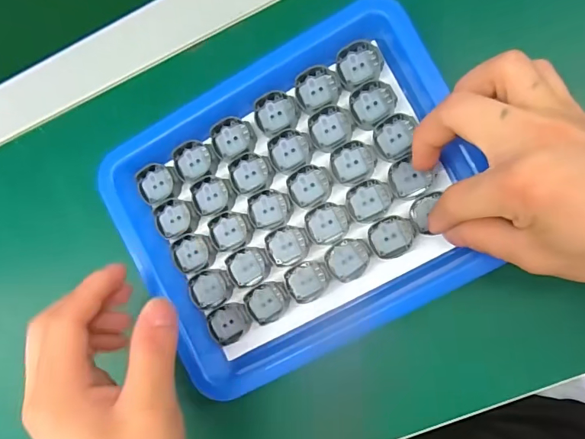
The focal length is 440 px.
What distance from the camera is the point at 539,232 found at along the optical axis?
18.3 centimetres

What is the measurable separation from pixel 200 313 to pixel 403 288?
13.3 cm

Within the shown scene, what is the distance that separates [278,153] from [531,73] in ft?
0.492

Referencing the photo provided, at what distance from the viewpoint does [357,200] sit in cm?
27.4

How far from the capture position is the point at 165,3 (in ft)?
1.040

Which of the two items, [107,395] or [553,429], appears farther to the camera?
[553,429]

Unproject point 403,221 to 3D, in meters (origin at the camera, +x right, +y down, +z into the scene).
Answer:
(0.069, 0.001, 0.266)

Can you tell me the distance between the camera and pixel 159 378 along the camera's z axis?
216 mm

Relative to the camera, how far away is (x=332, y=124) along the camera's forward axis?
28.0 cm

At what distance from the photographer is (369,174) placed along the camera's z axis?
273 mm

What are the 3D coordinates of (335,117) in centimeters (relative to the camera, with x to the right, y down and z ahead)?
(2.8, -6.4, 27.9)

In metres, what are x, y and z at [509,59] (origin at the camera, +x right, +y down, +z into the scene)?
(0.100, -0.073, 0.200)

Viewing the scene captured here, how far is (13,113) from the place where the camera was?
0.345 meters

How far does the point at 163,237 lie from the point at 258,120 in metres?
0.100

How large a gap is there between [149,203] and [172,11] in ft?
0.437

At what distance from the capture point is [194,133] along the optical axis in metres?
0.300

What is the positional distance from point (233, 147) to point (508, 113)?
168mm

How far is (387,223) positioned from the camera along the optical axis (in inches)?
10.58

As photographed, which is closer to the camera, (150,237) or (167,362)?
(167,362)

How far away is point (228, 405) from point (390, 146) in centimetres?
21.1

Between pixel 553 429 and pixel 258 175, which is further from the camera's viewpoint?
pixel 553 429

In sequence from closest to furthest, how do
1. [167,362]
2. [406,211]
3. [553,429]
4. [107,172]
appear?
[167,362] → [406,211] → [107,172] → [553,429]

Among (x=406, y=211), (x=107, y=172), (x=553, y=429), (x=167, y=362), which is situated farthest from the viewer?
(x=553, y=429)
